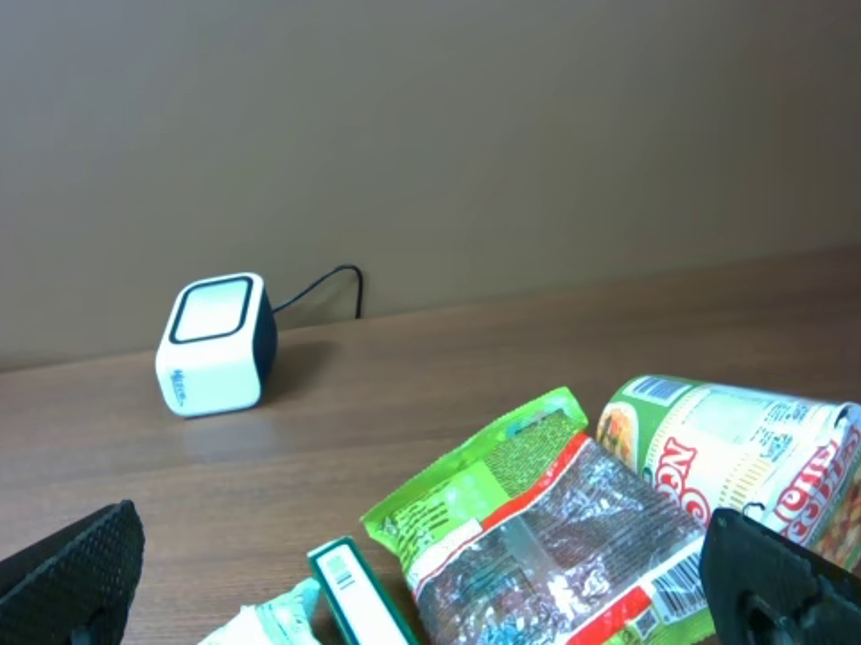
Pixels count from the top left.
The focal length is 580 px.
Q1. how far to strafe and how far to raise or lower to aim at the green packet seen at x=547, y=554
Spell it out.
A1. Right fifty-five millimetres; down one hundred thirty-one millimetres.

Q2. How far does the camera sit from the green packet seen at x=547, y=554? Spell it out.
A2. Two hundred fifty-eight millimetres.

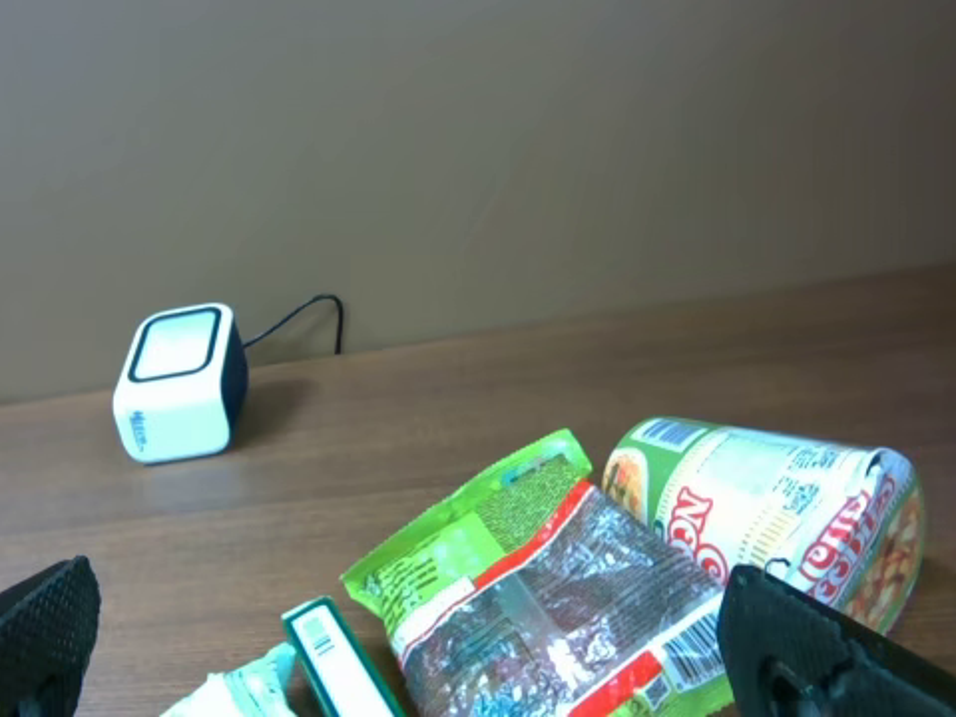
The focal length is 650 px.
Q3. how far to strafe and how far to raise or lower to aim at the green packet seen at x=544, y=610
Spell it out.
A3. Right fifty-four millimetres; down one hundred thirty millimetres.

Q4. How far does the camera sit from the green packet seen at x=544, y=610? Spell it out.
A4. Two hundred sixty millimetres.

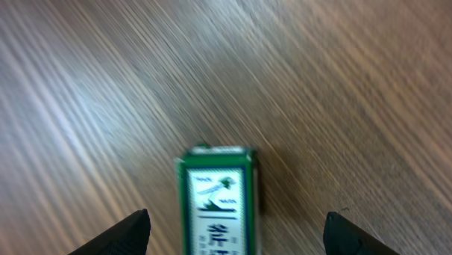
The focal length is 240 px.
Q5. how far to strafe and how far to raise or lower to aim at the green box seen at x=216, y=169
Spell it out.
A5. Left eight millimetres; up seventeen millimetres.

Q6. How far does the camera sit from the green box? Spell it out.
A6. Ninety-eight millimetres.

